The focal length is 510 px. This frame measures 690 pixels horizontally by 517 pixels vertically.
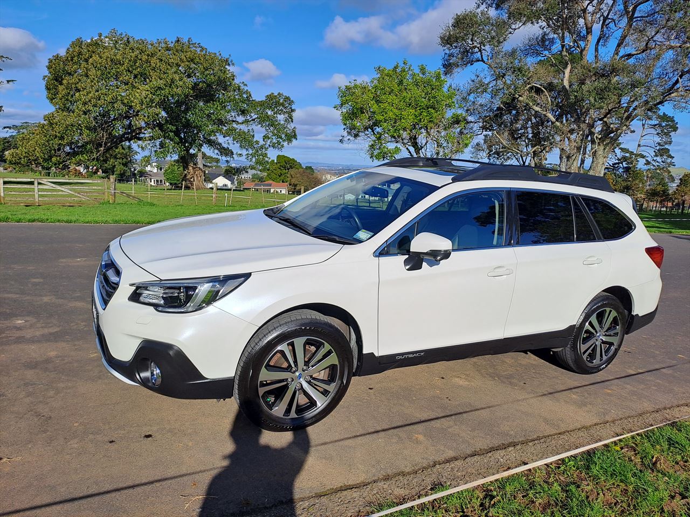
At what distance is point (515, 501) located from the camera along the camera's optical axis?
2814 mm

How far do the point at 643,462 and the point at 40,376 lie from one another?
4375 millimetres

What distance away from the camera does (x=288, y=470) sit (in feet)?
9.89

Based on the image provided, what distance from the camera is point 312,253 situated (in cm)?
343

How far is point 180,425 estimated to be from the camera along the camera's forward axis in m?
3.43

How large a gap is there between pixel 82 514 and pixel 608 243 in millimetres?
4553

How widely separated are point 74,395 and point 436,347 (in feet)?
8.86

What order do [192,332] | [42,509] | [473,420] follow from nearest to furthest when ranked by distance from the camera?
1. [42,509]
2. [192,332]
3. [473,420]

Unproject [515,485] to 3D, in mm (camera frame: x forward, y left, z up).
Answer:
(2951, -984, -1310)

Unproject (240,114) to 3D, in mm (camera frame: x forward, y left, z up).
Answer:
(51688, 10535, 14564)

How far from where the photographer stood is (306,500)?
275cm

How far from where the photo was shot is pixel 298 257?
3.36 meters

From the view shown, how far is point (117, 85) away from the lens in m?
39.7

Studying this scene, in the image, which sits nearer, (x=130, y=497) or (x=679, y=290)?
(x=130, y=497)

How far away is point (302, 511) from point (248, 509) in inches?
11.0

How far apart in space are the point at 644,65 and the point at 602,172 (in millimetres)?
7338

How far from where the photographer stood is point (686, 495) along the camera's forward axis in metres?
2.97

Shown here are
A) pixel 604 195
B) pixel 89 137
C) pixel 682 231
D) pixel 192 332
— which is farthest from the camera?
pixel 89 137

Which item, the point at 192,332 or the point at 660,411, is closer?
the point at 192,332

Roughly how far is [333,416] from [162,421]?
1178 millimetres

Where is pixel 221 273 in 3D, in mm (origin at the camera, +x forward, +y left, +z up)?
(3145, 760, -94)

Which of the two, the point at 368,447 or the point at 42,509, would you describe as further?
the point at 368,447

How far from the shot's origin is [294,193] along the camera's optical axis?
47.8 meters
